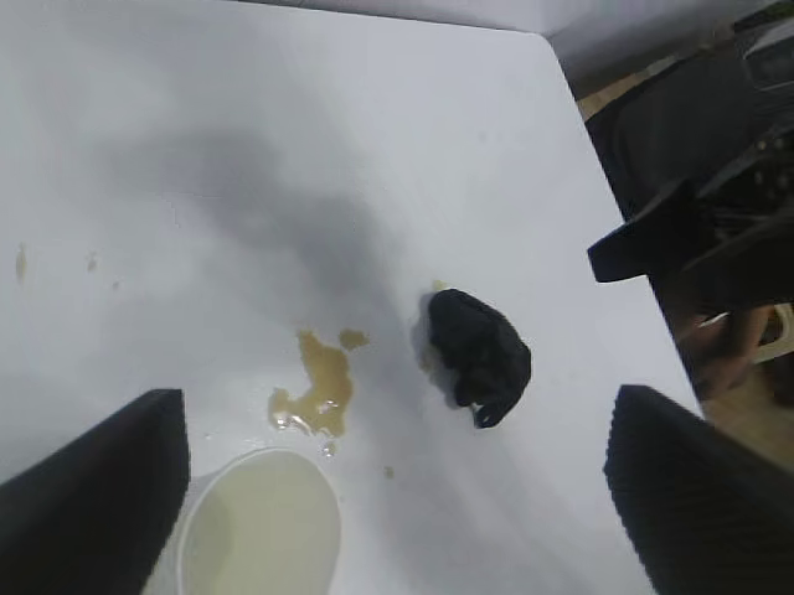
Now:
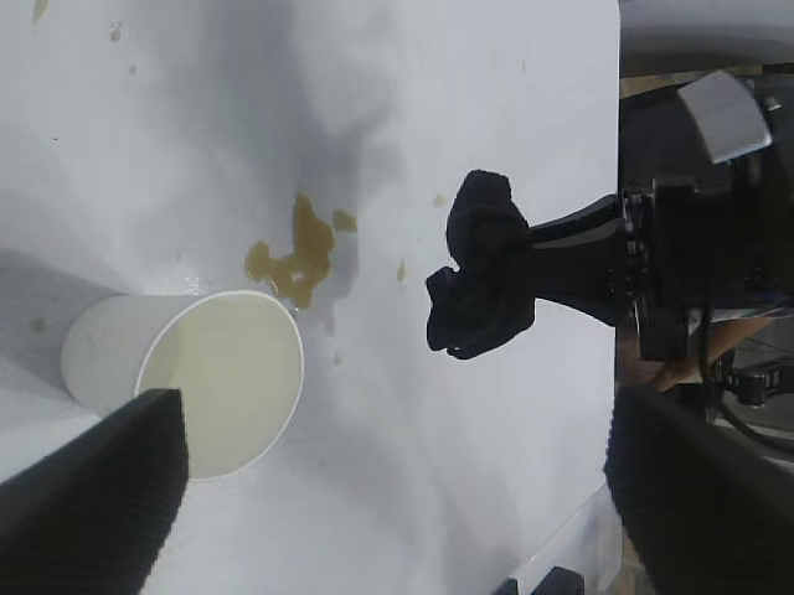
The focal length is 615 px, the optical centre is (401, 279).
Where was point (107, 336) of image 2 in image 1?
hidden
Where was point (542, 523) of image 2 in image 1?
hidden
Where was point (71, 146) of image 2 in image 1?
[80, 372]
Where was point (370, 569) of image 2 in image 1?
out of view
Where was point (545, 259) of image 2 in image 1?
moved
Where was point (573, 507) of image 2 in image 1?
hidden
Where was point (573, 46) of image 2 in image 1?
[516, 98]
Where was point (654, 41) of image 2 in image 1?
[597, 59]
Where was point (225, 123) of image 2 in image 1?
[210, 297]
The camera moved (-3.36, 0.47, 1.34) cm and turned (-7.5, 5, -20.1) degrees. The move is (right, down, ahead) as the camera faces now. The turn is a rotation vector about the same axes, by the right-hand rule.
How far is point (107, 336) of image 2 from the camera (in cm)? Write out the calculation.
In image 1: hidden, so can't triangulate
Estimated depth ≈ 22.9 cm
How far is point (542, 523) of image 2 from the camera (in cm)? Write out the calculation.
In image 1: hidden, so can't triangulate
Estimated depth ≈ 66.5 cm
